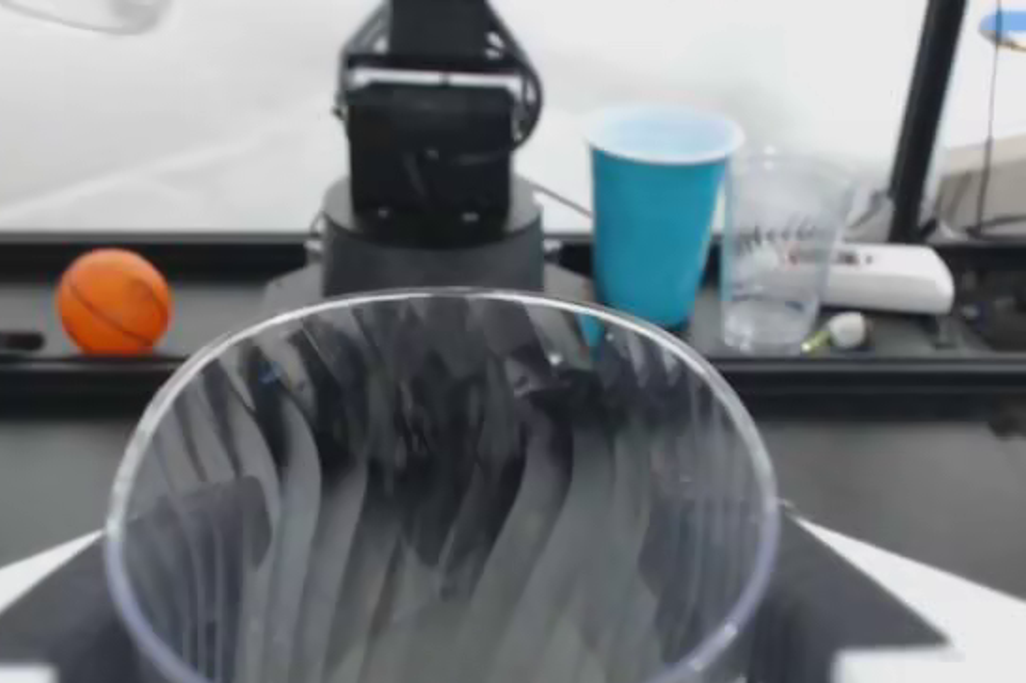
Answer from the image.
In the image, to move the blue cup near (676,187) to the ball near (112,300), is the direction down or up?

down

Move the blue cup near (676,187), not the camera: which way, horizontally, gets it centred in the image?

left

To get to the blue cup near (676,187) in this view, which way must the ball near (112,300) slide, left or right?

right

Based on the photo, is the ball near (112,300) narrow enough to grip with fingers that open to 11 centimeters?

Yep

